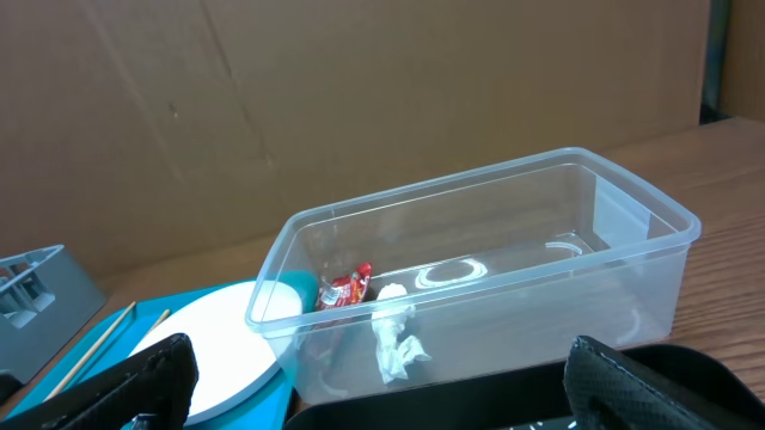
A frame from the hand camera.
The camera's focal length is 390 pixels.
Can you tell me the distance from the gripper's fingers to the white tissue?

207 mm

